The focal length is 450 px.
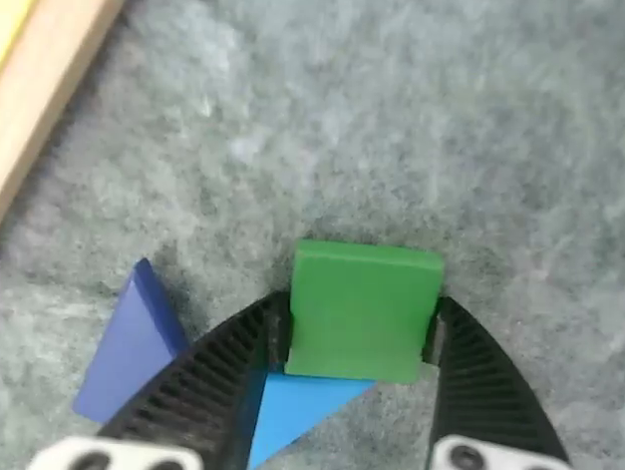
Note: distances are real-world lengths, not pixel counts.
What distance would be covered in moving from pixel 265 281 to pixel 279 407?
0.117ft

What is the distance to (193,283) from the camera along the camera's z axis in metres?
0.120

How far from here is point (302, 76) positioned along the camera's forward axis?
101 mm

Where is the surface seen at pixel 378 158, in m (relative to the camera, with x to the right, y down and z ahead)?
(0.016, -0.018, 0.108)

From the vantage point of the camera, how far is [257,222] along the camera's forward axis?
113mm

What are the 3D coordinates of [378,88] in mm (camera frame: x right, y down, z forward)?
(15, -33, 102)

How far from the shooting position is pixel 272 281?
12.0 cm

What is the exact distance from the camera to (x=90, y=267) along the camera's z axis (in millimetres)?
118

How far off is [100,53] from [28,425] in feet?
0.365

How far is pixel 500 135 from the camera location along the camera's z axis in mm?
108

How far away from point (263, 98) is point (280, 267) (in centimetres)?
4.3

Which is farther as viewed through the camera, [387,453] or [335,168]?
[387,453]

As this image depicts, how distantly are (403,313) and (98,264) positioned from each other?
8.0 cm

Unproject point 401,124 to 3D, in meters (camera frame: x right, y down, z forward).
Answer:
(0.021, -0.026, 0.105)

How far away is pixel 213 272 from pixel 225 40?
5.6cm

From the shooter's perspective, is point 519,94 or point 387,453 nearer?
point 519,94

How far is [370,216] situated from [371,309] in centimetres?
2.4

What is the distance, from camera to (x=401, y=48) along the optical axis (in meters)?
0.100

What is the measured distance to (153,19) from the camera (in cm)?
9.5

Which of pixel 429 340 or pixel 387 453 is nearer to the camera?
pixel 429 340

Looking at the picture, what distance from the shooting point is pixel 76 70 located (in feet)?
0.299
